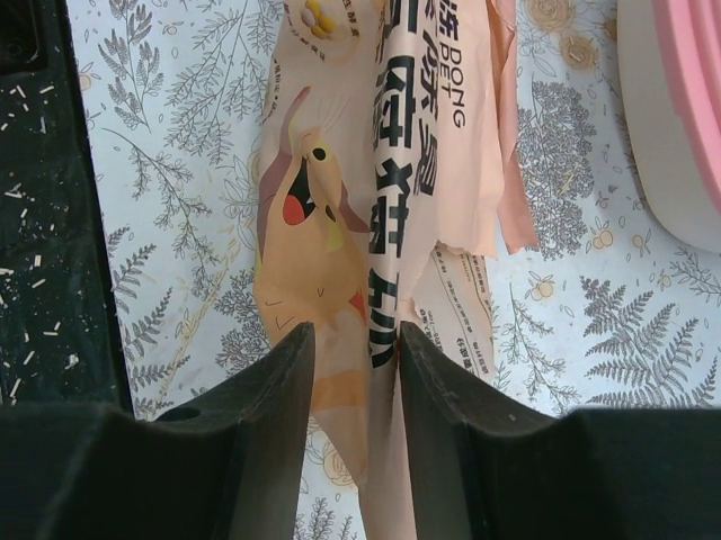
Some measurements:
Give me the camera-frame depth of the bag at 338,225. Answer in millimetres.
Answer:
179 millimetres
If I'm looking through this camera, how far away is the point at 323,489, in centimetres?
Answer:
26 centimetres
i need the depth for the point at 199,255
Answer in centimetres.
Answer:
27 centimetres
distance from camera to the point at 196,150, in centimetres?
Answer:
28 centimetres
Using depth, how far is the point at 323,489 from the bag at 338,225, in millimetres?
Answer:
171 millimetres
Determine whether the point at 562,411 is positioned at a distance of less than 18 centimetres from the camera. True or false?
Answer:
false
